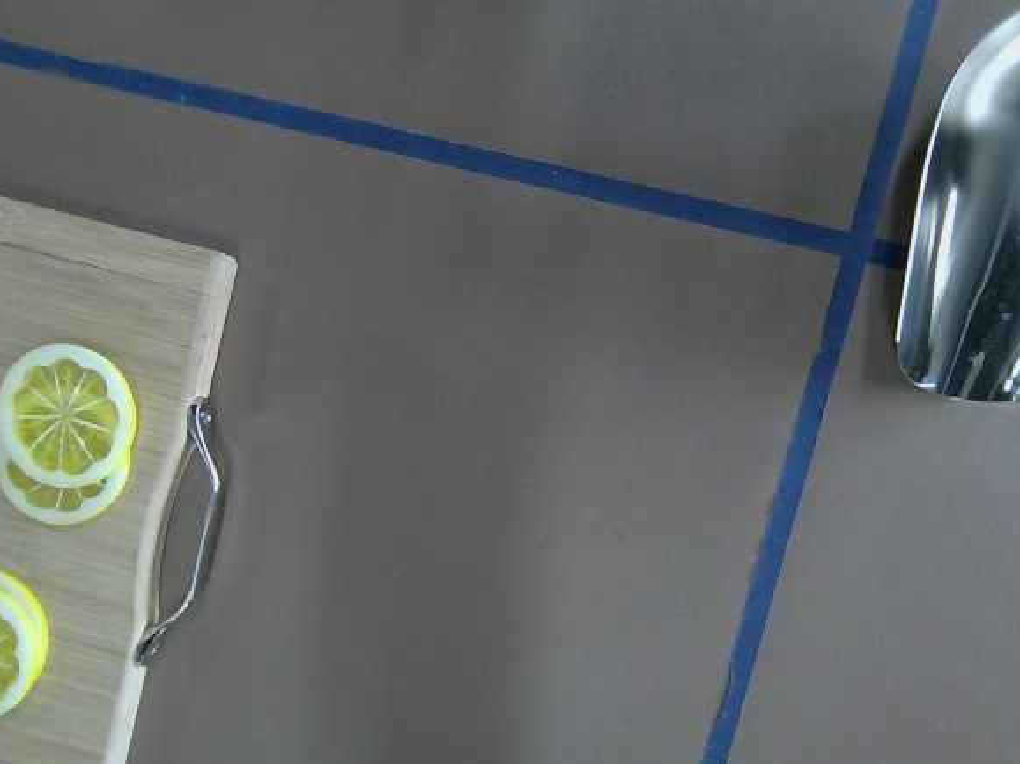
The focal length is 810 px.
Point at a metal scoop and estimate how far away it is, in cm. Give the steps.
Pixel: (990, 315)
Edges: (990, 36), (990, 400)
Span in the image = 400 - 36 = 364 px
True span ~ 13.8 cm
Depth = focal length * true span / span in the image = 810 * 13.8 / 364 = 30.7 cm
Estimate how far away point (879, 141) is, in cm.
32.9
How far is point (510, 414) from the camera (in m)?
0.348
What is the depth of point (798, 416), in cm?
33.9
